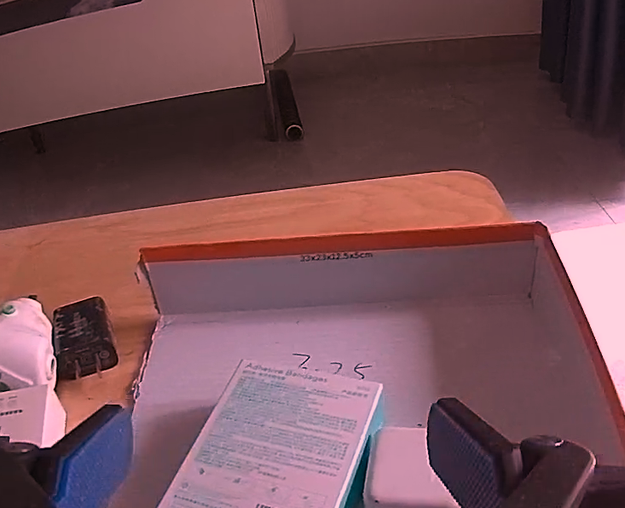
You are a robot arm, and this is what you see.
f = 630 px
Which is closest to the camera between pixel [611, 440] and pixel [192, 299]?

Pixel [611, 440].

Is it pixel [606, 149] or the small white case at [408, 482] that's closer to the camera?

The small white case at [408, 482].

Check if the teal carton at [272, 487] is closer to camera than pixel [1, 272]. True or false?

True.

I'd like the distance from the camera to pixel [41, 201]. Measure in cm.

About 127.8cm.

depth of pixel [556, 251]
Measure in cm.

About 30.7cm.

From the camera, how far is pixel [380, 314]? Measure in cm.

About 34.3cm.

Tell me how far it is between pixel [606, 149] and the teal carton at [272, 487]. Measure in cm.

About 121.8cm.

